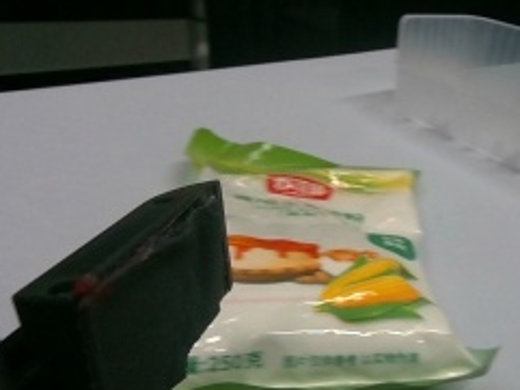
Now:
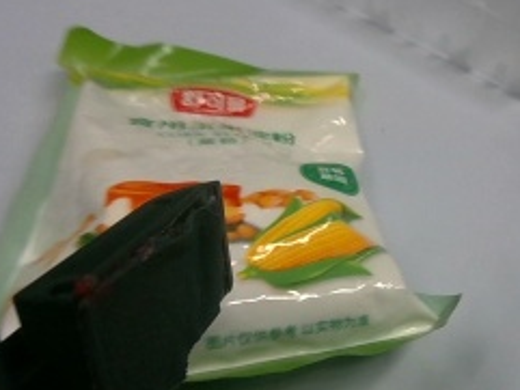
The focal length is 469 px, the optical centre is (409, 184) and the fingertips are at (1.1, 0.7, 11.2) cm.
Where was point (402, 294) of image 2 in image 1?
[448, 338]
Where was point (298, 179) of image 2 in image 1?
[366, 243]
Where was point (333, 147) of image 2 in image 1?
[395, 226]
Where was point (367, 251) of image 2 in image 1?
[419, 300]
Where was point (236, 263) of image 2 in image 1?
[312, 299]
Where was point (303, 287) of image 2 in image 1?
[364, 325]
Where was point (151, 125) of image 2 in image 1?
[250, 200]
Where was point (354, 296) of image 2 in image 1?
[407, 336]
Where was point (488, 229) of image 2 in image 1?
out of view
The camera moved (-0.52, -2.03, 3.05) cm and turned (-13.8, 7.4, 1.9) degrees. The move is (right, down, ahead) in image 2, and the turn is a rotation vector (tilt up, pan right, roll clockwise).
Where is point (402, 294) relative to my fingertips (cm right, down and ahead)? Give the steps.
Same point in image 1: (448, 338)
Lens distortion: small
With the camera's turn undone = (448, 338) rotated by (13.8, -7.4, -1.9) degrees = (390, 219)
Disparity in y = 219 − 294 = -75 px
Pixels from centre = 219 − 184 = 35 px
Depth = (focal length × move down − pixels from centre × move ahead) / disparity = (469 × (-2.03) − 35 × 3.05) / (-75) = (-952.07 − 106.75) / (-75) = -1058.82 / (-75) = 14.1 cm
Right of the camera = (x − centre x) × depth / focal length = (402 − 409) × 14.1 / 469 = -0.2 cm
Down from the camera = (y − centre y) × depth / focal length = (294 − 184) × 14.1 / 469 = 3.3 cm
Offset = (right, down, depth) − fingertips = (-0.2, 3.3, 14.1) − (1.1, 0.7, 11.2) = (-1.3, 2.6, 2.9) cm
Between the fingers? no
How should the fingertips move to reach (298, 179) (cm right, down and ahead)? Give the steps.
Same point in image 1: (366, 243)
Lens distortion: small
With the camera's turn undone = (366, 243) rotated by (13.8, -7.4, -1.9) degrees = (304, 132)
Disparity in y = 132 − 179 = -47 px
Pixels from centre = 132 − 184 = -52 px
Depth = (focal length × move down − pixels from centre × move ahead) / disparity = (469 × (-2.03) − (-52) × 3.05) / (-47) = (-952.07 − (-158.6)) / (-47) = -793.47 / (-47) = 16.9 cm
Right of the camera = (x − centre x) × depth / focal length = (298 − 409) × 16.9 / 469 = -4.0 cm
Down from the camera = (y − centre y) × depth / focal length = (179 − 184) × 16.9 / 469 = -0.2 cm
Offset = (right, down, depth) − fingertips = (-4.0, -0.2, 16.9) − (1.1, 0.7, 11.2) = (-5.1, -0.9, 5.7) cm
Between the fingers? no
